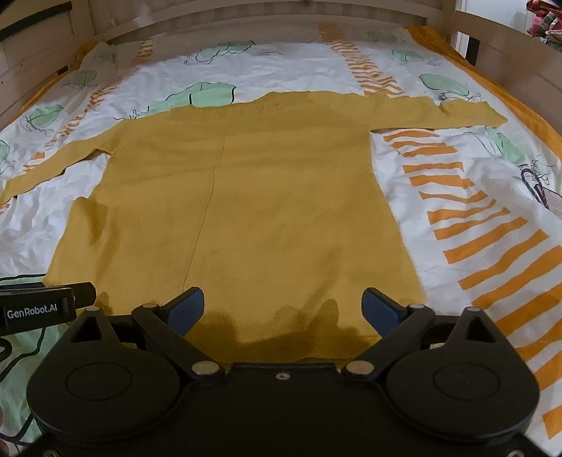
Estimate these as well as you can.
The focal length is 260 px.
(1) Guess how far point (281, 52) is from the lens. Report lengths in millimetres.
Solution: 672 mm
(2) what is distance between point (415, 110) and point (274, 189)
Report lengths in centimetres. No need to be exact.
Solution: 32 cm
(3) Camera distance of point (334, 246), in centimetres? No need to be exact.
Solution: 22 cm
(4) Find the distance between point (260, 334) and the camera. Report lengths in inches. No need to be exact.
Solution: 7 in
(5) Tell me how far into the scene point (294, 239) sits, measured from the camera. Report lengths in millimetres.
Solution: 225 mm
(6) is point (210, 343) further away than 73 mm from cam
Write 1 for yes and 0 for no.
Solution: 1
